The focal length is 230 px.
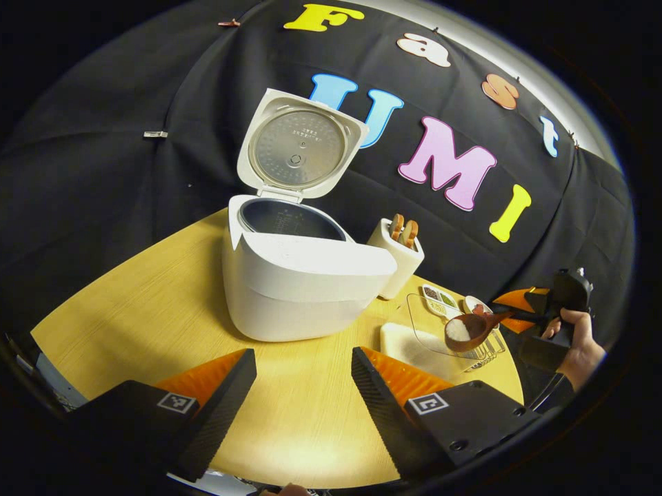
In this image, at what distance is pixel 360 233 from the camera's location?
793 millimetres

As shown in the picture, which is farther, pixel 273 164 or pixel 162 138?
pixel 162 138

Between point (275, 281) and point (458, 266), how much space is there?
0.809 meters

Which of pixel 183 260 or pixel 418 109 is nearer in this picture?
pixel 183 260

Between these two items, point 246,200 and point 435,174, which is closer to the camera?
point 246,200

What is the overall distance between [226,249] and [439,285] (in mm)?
821

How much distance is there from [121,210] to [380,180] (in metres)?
0.941

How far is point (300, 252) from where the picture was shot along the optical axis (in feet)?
0.789

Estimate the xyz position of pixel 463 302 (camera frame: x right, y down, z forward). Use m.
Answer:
(0.535, 0.237, 0.737)

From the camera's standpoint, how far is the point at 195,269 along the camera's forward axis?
1.269 feet

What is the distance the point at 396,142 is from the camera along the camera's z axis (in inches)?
25.77

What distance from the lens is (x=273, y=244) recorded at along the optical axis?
0.768ft

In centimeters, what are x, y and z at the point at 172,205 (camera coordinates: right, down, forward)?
(-61.5, -19.9, 69.1)

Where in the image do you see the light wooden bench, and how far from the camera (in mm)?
(148,310), 252 mm

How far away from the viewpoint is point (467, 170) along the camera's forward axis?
64.6 cm

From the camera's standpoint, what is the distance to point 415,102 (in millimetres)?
578

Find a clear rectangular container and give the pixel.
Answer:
[440, 321]

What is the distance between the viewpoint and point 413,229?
529mm

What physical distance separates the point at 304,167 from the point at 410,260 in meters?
0.342

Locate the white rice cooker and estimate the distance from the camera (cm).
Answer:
[300,275], 22.6 cm

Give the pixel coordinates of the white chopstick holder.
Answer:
(396, 255)
